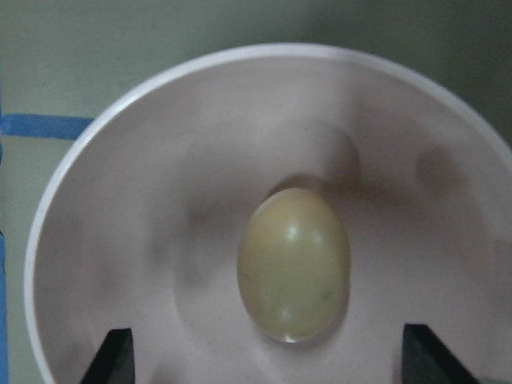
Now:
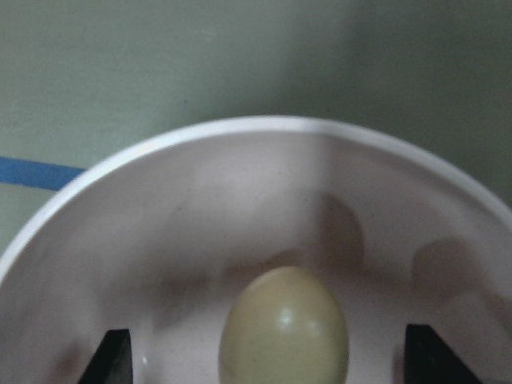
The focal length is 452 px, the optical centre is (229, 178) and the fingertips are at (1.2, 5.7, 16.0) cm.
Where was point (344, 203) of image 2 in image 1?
[342, 129]
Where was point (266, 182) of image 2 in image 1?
[270, 114]
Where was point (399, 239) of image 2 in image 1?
[392, 157]
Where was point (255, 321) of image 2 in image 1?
[266, 234]
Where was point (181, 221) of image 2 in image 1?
[196, 155]
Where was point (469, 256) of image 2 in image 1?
[455, 171]
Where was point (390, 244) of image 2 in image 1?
[384, 163]
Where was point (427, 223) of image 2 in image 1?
[418, 142]
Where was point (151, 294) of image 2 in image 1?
[176, 224]
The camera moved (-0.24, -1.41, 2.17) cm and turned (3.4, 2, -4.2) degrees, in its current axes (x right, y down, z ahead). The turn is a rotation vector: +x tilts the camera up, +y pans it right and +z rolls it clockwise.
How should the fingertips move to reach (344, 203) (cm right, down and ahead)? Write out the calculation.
Same point in image 1: (342, 129)
Lens distortion: small
Without the rotation = (342, 129) rotated by (-3.4, -2, 4.2) degrees = (327, 164)
Shift in y = 164 - 203 = -39 px
Pixels from centre = 164 - 178 = -14 px
Depth = (focal length * move down - pixels from centre * move ahead) / shift = (452 * (-1.41) - (-14) * 2.17) / (-39) = (-637.32 - (-30.38)) / (-39) = -606.94 / (-39) = 15.6 cm
Right of the camera = (x - centre x) * depth / focal length = (344 - 229) * 15.6 / 452 = 4.0 cm
Down from the camera = (y - centre y) * depth / focal length = (203 - 178) * 15.6 / 452 = 0.9 cm
From the fingertips = (right, down, depth) - fingertips = (4.0, 0.9, 15.6) - (1.2, 5.7, 16.0) = (2.8, -4.8, -0.4) cm
Between the fingers? no
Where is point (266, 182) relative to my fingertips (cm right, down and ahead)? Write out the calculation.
Same point in image 1: (270, 114)
Lens distortion: small
Without the rotation = (270, 114) rotated by (-3.4, -2, 4.2) degrees = (257, 144)
Shift in y = 144 - 182 = -38 px
Pixels from centre = 144 - 178 = -34 px
Depth = (focal length * move down - pixels from centre * move ahead) / shift = (452 * (-1.41) - (-34) * 2.17) / (-38) = (-637.32 - (-73.78)) / (-38) = -563.54 / (-38) = 14.8 cm
Right of the camera = (x - centre x) * depth / focal length = (266 - 229) * 14.8 / 452 = 1.2 cm
Down from the camera = (y - centre y) * depth / focal length = (182 - 178) * 14.8 / 452 = 0.1 cm
From the fingertips = (right, down, depth) - fingertips = (1.2, 0.1, 14.8) - (1.2, 5.7, 16.0) = (0.0, -5.6, -1.2) cm
Between the fingers? no
